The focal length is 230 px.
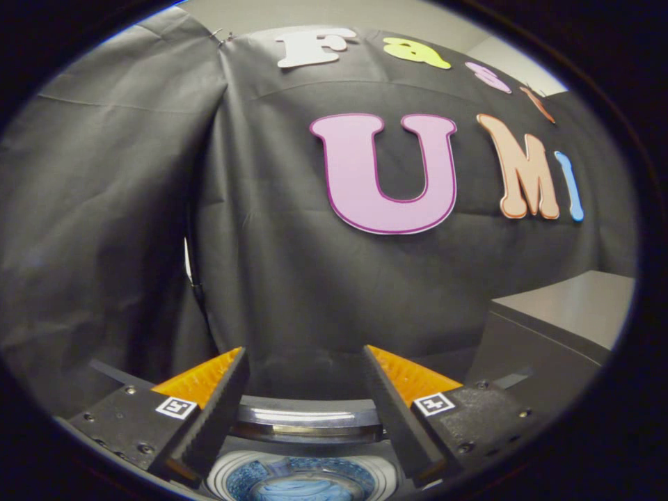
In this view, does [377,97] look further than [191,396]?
Yes

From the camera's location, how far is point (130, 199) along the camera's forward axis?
206mm

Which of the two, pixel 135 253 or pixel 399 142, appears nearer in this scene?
pixel 135 253

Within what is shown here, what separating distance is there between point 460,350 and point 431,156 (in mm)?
417

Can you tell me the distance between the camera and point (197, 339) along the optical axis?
1.047 ft

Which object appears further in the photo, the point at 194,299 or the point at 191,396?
the point at 194,299

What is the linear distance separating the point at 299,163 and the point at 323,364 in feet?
1.256

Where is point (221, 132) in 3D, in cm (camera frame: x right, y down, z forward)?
(-18.6, -23.7, 30.9)

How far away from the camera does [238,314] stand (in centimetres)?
33.2

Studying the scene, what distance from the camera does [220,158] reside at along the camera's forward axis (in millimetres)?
312

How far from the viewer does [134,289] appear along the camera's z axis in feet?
0.748

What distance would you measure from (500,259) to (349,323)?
0.328 metres

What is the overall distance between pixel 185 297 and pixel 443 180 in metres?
0.502

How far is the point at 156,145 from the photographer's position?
22.8 centimetres

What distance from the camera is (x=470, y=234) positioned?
362 millimetres

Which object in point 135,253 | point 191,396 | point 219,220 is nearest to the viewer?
point 191,396

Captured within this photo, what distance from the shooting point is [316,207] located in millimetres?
344

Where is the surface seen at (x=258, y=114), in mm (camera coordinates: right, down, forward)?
(-123, -276, 317)

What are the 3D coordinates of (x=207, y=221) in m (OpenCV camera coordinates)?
(-0.202, -0.056, 0.325)

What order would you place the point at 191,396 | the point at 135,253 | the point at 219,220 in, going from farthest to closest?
the point at 219,220 → the point at 135,253 → the point at 191,396

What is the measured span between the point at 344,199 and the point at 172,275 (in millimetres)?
313

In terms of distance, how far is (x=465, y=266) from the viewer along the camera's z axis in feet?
1.190

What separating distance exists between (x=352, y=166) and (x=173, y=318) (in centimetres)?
41.5
